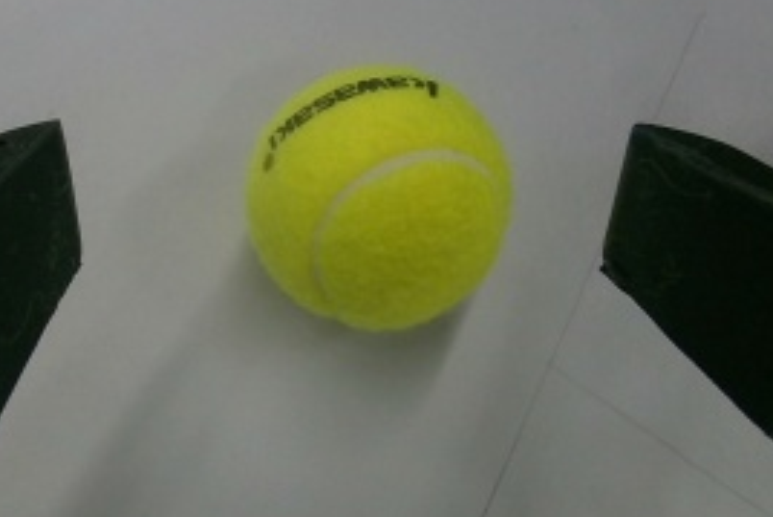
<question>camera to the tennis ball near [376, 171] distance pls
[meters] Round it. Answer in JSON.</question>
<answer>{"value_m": 0.13}</answer>
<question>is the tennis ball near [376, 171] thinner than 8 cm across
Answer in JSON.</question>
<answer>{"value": true}</answer>
